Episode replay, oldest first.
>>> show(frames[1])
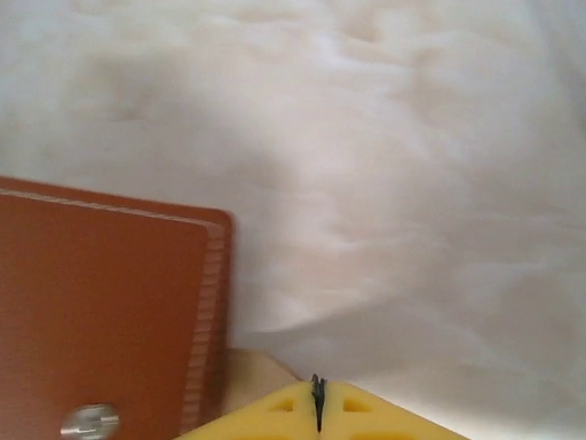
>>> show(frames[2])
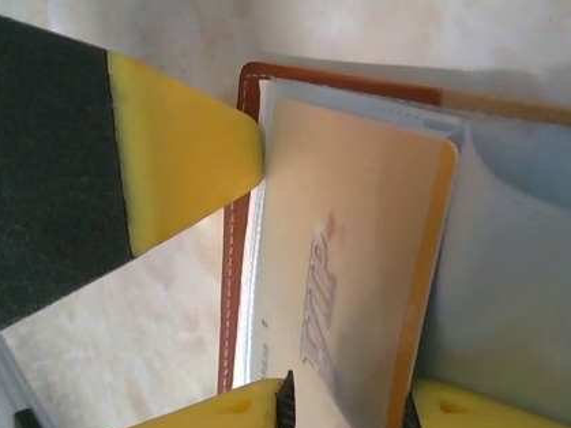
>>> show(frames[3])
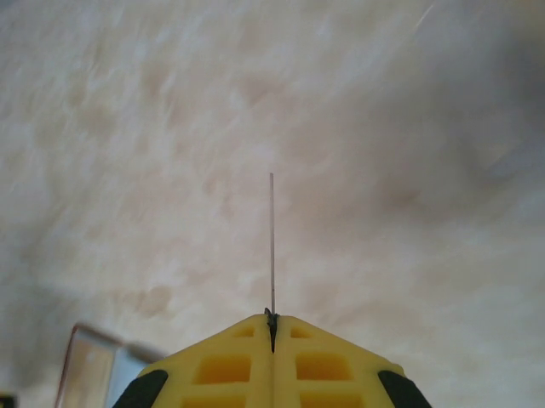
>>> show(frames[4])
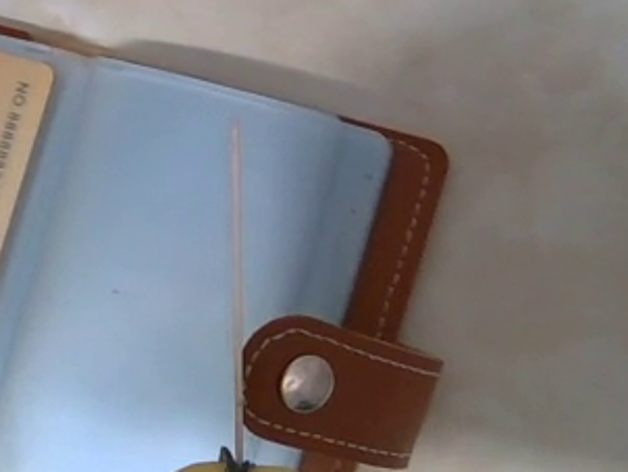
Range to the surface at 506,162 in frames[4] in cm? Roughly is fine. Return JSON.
{"value_cm": 17}
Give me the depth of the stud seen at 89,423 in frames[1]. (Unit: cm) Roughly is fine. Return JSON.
{"value_cm": 11}
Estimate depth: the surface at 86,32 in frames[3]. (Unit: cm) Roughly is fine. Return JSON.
{"value_cm": 41}
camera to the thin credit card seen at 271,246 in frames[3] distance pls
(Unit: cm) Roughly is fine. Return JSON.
{"value_cm": 24}
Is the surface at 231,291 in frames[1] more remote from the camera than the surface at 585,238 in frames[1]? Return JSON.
{"value": true}
